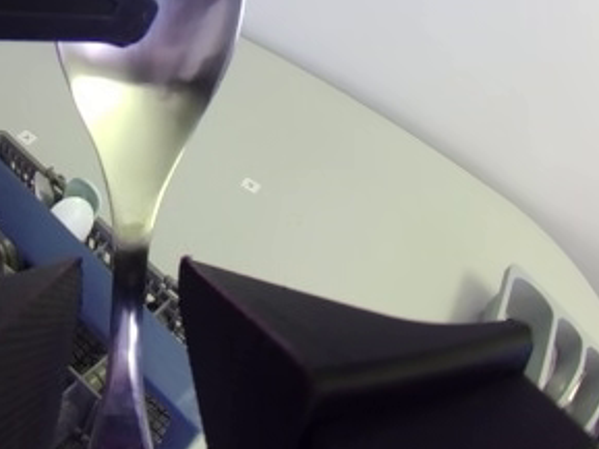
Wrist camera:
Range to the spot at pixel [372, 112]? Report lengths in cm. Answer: Around 67.4 centimetres.
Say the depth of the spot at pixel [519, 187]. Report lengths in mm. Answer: Around 693 millimetres.
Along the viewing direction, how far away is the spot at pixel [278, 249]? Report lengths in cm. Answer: Around 45.5 centimetres.
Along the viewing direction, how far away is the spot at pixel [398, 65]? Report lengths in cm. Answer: Around 64.1 centimetres.
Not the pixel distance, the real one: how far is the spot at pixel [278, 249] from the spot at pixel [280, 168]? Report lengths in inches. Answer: Around 4.3 inches.
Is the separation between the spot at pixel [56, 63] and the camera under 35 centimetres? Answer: No.
